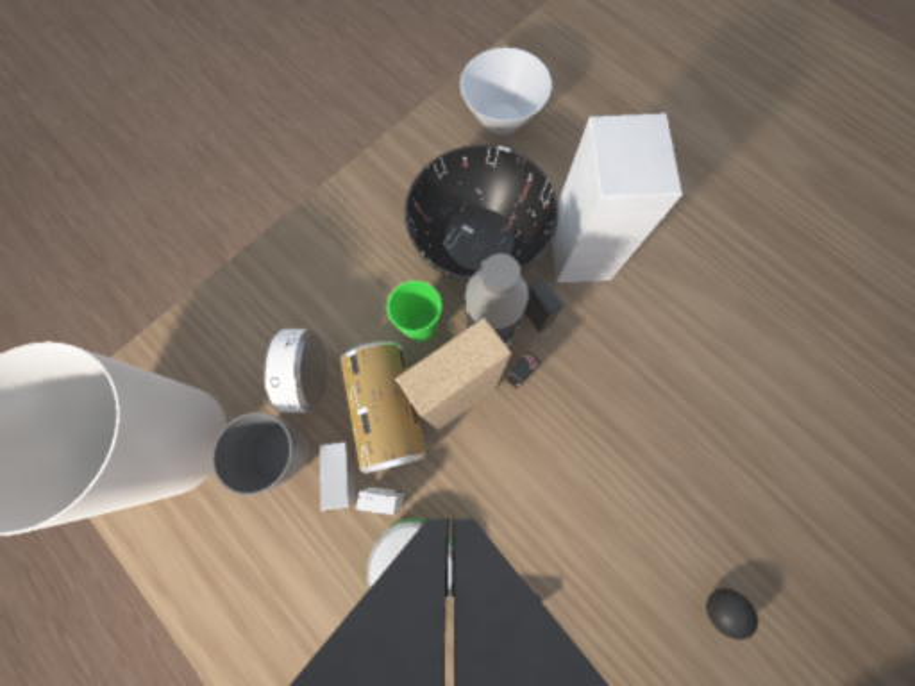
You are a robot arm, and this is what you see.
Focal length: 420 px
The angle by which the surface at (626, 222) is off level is 90°.
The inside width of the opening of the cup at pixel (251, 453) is 7.0 centimetres.
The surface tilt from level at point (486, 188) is 50°.
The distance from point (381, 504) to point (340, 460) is 6.7 centimetres.
